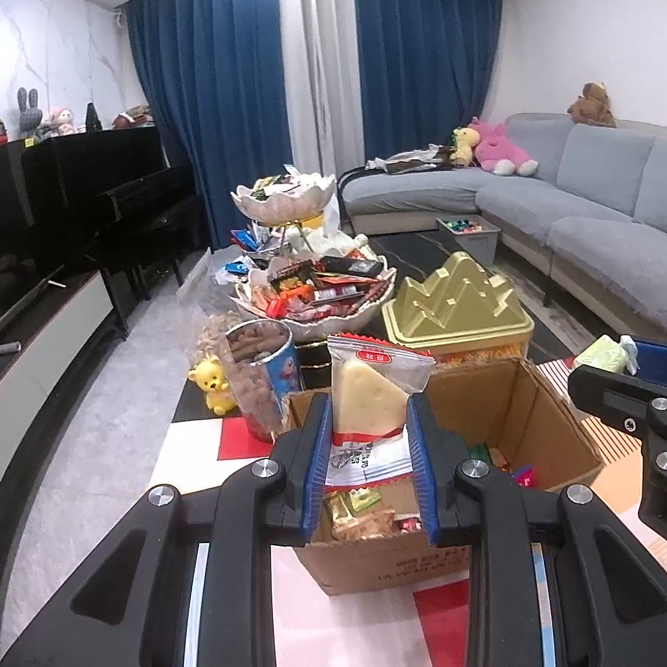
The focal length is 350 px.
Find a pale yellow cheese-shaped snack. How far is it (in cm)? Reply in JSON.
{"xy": [371, 406], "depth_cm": 11.9}
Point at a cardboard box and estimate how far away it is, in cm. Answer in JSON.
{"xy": [501, 404], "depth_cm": 34.9}
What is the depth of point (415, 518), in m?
0.312
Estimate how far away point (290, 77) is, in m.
2.072
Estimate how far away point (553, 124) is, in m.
1.888
